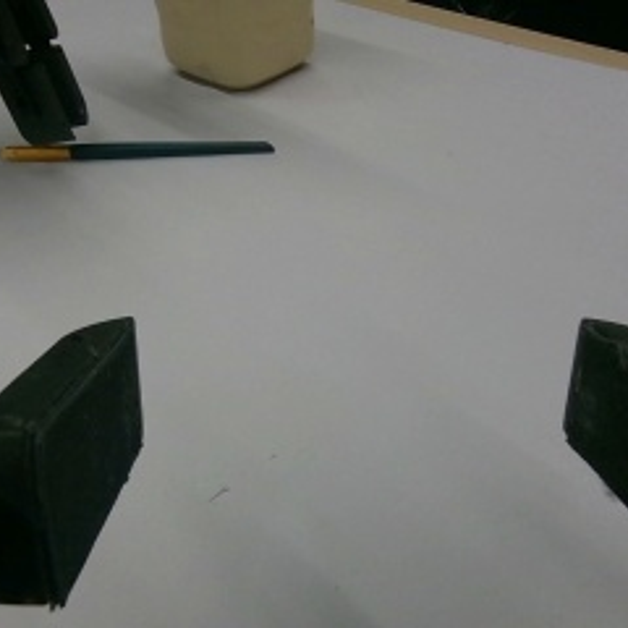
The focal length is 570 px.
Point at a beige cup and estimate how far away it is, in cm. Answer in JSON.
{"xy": [239, 43], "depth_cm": 33.5}
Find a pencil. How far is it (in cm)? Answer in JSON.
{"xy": [116, 150], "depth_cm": 30.4}
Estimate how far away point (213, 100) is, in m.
0.354
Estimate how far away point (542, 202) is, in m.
0.265
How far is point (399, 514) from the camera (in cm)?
15.7
